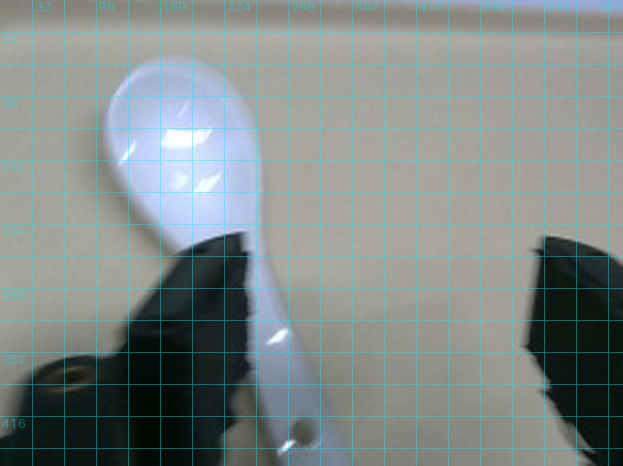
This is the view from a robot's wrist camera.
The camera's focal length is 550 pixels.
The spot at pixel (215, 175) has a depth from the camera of 171 mm.
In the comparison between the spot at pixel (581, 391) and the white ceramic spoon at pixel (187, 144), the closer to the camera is the spot at pixel (581, 391).
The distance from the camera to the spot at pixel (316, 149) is 203 mm.
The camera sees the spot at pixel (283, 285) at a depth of 166 mm.
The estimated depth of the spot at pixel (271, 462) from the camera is 135 mm.
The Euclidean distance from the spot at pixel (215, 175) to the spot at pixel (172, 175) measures 13 mm.
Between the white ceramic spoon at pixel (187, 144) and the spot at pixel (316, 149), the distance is 51 mm.
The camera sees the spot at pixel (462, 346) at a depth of 169 mm.
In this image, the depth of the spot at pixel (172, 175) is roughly 167 mm.
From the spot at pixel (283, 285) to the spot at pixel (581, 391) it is 97 mm.
